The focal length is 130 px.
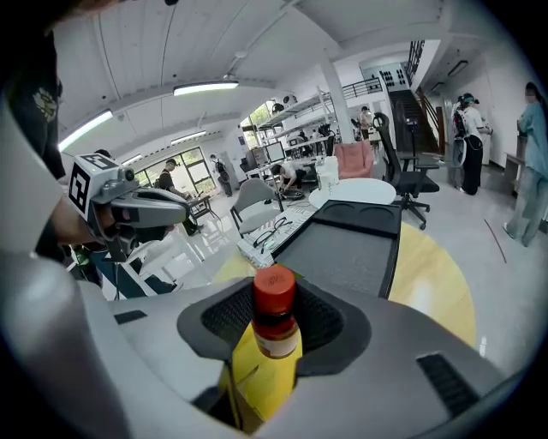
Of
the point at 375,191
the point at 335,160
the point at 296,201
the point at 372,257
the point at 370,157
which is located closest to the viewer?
the point at 372,257

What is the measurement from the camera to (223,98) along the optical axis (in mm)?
2578

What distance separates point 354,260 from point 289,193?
2592 millimetres

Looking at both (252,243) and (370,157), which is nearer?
(252,243)

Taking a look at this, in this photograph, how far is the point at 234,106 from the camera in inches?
130.31

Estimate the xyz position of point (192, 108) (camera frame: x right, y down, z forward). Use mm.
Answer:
(-2111, -2721, 2412)

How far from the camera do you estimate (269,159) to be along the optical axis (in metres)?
3.100

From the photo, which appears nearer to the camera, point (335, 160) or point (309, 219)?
point (309, 219)

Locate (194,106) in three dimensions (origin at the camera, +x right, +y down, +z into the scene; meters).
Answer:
(-2.036, -2.752, 2.404)

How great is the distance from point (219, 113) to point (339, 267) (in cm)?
504.9

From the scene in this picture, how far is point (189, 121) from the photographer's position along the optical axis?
3.018 meters

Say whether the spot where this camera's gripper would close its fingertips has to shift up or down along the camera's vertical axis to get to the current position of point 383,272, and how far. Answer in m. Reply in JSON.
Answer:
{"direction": "down", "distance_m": 0.034}

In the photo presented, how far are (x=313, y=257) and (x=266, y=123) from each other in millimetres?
3757

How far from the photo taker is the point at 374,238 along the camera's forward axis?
0.211m

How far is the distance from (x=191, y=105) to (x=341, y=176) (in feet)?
12.209

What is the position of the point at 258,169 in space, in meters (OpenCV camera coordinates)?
(-0.393, -1.078, 2.956)

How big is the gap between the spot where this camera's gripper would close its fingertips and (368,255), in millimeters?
186

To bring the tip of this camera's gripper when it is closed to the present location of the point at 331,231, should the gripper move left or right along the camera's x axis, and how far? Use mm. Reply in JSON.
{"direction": "right", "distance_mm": 135}

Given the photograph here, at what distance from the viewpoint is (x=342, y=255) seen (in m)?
0.210

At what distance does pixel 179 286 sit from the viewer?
4.610 feet

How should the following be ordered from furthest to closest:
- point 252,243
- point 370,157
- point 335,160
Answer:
1. point 370,157
2. point 335,160
3. point 252,243

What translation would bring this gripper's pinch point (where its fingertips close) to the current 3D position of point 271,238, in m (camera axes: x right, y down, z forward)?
(-0.004, 0.016, 0.261)

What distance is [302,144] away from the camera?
2.623 m

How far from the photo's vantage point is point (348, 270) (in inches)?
7.10

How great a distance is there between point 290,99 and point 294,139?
956 millimetres

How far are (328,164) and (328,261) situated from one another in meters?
0.737

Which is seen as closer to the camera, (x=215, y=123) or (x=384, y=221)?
(x=384, y=221)
